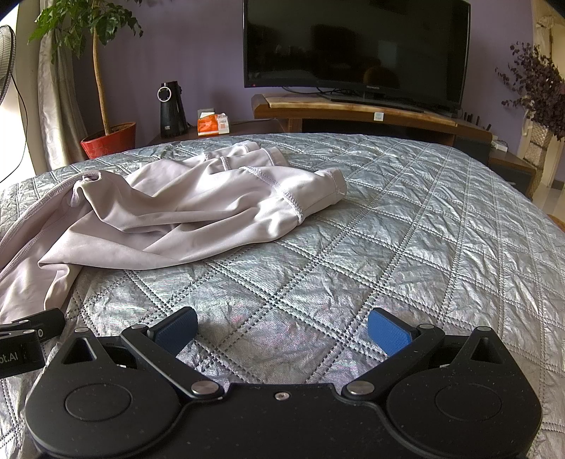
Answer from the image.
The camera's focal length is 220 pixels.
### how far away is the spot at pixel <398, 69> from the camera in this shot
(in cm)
58.0 cm

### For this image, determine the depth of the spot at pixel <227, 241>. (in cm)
17.4 cm

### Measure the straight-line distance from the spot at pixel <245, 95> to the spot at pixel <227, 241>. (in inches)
42.1 in

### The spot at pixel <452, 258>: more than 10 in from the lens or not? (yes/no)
no

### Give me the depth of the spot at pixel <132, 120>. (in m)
0.835 m

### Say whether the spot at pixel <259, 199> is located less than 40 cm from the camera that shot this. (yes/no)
yes

